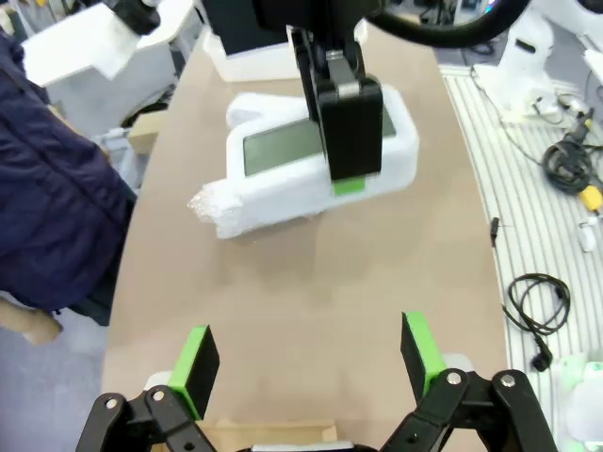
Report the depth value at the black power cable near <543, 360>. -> 47.7 centimetres
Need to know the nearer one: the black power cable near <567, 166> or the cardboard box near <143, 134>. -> the black power cable
